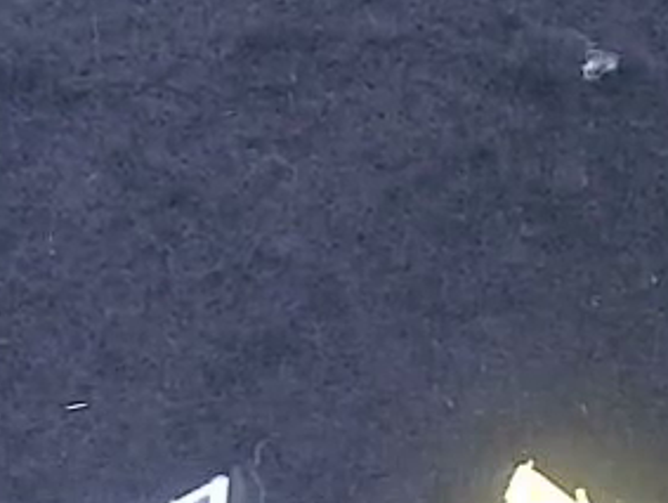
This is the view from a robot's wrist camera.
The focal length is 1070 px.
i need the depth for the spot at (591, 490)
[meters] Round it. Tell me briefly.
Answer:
The camera is separated from the spot at (591, 490) by 0.18 m.
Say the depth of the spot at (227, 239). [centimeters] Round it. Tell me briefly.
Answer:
The spot at (227, 239) lies at roughly 18 cm from the camera.
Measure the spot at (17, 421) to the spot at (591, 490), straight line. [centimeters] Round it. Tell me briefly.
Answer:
The spot at (591, 490) lies at a distance from the spot at (17, 421) of about 10 cm.
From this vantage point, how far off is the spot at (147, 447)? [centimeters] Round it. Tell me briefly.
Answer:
The camera is separated from the spot at (147, 447) by 17 cm.
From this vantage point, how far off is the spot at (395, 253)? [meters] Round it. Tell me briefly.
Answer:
In this image, the depth of the spot at (395, 253) is roughly 0.19 m.
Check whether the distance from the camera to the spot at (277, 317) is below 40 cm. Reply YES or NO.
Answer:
YES
